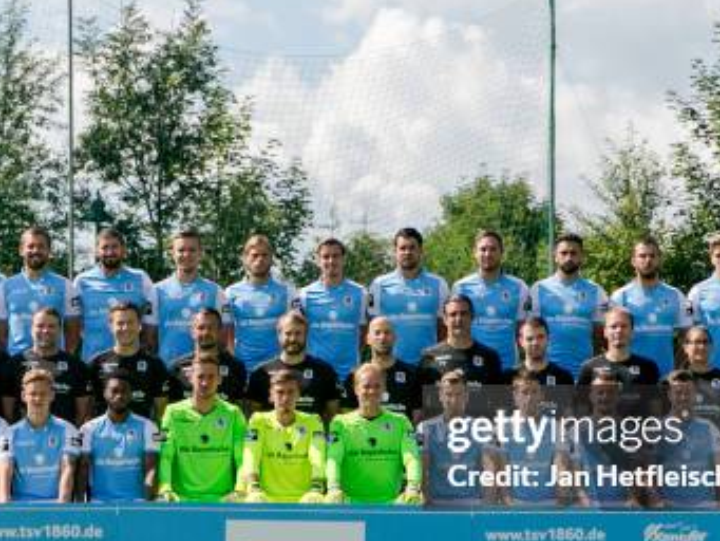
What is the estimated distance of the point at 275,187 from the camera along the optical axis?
80.6 feet

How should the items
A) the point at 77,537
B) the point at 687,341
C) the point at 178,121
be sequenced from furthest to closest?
1. the point at 178,121
2. the point at 687,341
3. the point at 77,537

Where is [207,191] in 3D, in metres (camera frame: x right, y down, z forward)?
(-2.25, -1.17, 25.31)

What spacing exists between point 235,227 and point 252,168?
1.09 m

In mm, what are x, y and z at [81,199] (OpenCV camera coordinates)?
(-4167, -1059, 25470)

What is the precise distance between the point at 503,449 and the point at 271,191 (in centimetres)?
1228

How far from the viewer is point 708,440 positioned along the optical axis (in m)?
13.0

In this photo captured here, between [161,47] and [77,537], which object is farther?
[161,47]

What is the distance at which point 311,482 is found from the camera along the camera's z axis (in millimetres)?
12778

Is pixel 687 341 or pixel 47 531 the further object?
pixel 687 341

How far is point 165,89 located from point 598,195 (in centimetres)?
1199

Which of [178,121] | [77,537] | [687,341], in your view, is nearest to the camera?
[77,537]

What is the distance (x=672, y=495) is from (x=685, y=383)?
1.03 metres

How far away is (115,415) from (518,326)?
3.64 meters

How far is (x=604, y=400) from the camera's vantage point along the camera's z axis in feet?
44.0

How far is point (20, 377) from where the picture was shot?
13.9m

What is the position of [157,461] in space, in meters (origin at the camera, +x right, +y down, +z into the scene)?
(-1.56, 1.47, 13.06)

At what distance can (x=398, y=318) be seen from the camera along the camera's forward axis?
47.1 feet

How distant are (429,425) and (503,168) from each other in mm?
11631

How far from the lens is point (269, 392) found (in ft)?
45.1

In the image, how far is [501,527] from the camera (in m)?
11.8

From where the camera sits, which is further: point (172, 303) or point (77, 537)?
point (172, 303)

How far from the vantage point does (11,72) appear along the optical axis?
95.1 ft
